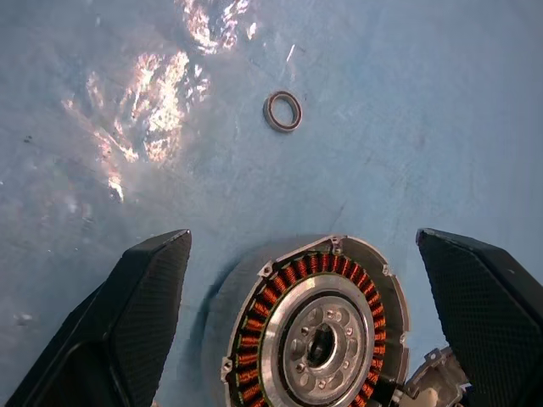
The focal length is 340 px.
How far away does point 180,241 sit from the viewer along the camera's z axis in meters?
0.094

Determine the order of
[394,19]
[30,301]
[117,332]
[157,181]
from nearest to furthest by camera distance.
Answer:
[117,332] < [30,301] < [157,181] < [394,19]

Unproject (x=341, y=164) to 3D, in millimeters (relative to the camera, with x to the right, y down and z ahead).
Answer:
(44, -23, 198)

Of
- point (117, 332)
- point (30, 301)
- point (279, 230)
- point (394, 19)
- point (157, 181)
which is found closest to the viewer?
point (117, 332)

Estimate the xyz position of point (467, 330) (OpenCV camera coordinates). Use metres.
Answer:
(0.047, 0.030, 0.078)

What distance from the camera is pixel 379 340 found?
0.155 meters

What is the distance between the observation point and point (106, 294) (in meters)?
0.066

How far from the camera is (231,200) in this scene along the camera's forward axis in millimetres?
155

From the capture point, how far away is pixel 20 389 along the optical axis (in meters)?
0.053

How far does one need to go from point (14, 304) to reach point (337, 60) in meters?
0.194

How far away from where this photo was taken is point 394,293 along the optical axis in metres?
0.159

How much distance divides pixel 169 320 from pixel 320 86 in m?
0.153

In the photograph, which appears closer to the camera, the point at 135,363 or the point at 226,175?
the point at 135,363

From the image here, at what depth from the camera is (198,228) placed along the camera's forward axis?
14.6 centimetres

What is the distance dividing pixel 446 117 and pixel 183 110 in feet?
0.698

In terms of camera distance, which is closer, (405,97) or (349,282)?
(349,282)

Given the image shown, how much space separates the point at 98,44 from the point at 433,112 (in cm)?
22.8

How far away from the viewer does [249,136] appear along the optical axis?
6.41 inches

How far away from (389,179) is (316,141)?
0.065m

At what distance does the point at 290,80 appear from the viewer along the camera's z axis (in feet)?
0.584

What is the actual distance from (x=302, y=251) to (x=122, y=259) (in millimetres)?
78

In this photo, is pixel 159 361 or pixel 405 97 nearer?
pixel 159 361

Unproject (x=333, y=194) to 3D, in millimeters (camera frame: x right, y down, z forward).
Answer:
(39, -5, 194)
